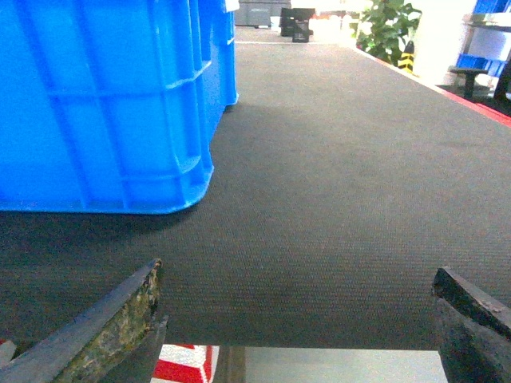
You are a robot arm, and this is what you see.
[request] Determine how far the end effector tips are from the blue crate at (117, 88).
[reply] I estimate 15.7 cm.
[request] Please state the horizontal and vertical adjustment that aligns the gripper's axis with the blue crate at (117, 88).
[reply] The gripper should go 9.7 cm to the left and 3.2 cm up.
